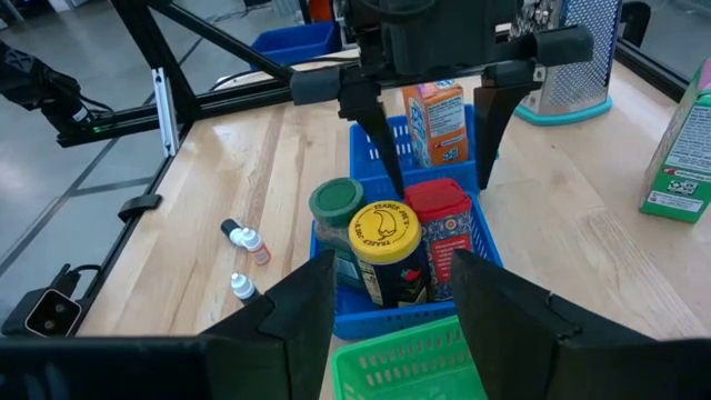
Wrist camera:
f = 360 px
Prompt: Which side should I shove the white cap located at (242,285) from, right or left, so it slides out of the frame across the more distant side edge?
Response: left

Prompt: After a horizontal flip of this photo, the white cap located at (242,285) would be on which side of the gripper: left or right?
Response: right

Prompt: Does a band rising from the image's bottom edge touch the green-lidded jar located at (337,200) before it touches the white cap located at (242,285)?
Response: no

